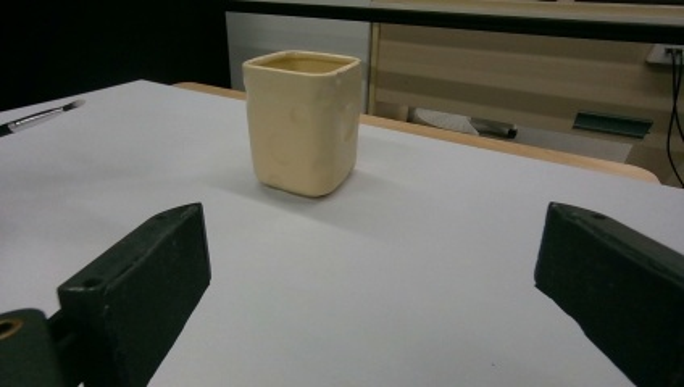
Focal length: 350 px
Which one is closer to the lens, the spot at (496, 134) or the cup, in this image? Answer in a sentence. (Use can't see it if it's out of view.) The cup is the nearer one.
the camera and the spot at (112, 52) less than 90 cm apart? no
